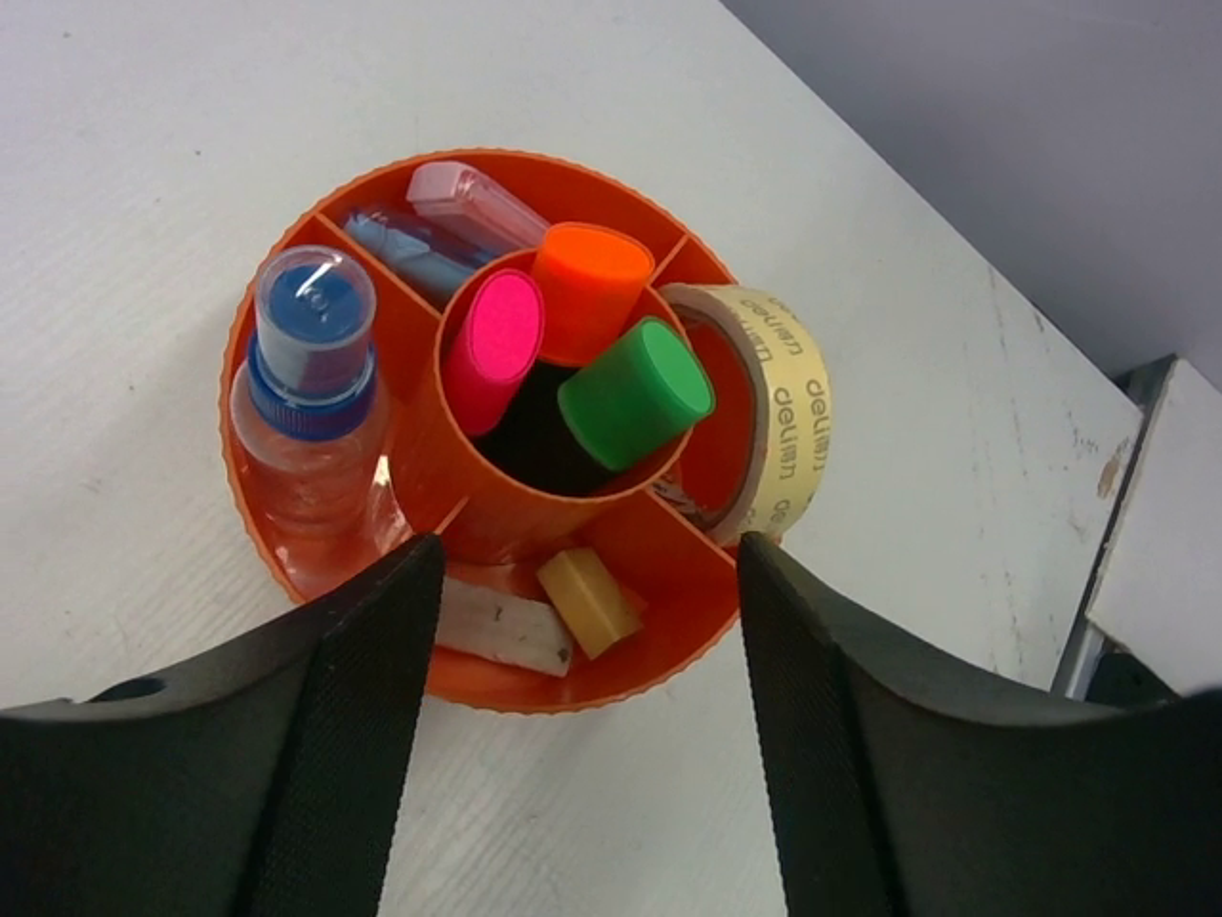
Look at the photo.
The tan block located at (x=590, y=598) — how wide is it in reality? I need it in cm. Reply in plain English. In reality, the tan block located at (x=590, y=598) is 2.0 centimetres wide.
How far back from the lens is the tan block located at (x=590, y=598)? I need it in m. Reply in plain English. Measured from the camera, the tan block located at (x=590, y=598) is 0.223 metres away.
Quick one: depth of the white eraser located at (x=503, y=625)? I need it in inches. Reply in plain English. From where the picture was taken, the white eraser located at (x=503, y=625) is about 8.9 inches away.
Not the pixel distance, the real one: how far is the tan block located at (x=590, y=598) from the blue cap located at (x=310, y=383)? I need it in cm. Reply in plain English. The straight-line distance between the tan block located at (x=590, y=598) and the blue cap located at (x=310, y=383) is 12.2 centimetres.
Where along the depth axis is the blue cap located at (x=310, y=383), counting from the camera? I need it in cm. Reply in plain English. The blue cap located at (x=310, y=383) is at a depth of 12.2 centimetres.
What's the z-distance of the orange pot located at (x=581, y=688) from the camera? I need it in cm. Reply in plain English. The range from the camera to the orange pot located at (x=581, y=688) is 20.3 centimetres.
